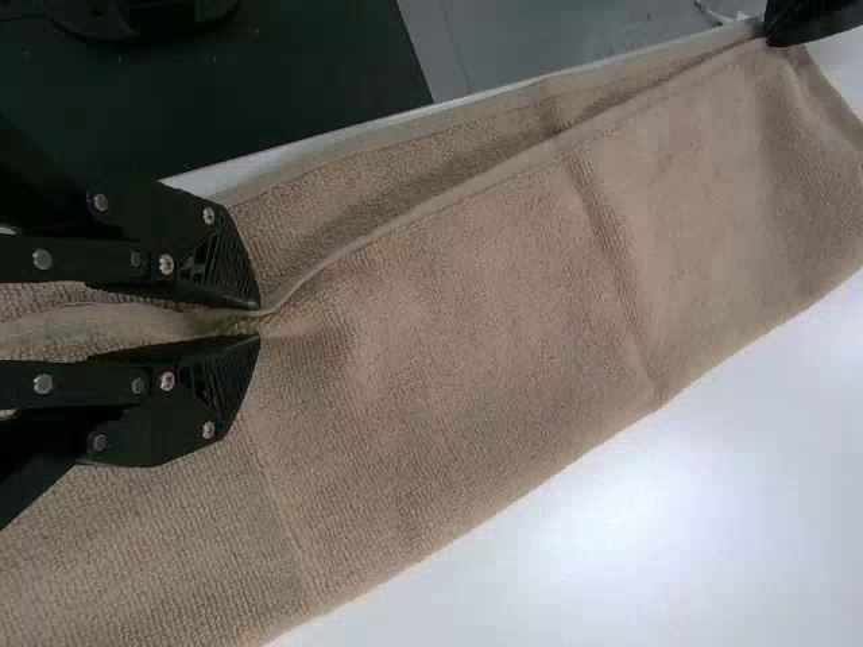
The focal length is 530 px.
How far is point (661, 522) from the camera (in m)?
0.302
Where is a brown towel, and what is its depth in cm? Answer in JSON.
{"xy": [502, 275], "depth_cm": 24.8}
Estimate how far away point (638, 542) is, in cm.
29.6
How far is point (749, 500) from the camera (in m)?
0.328
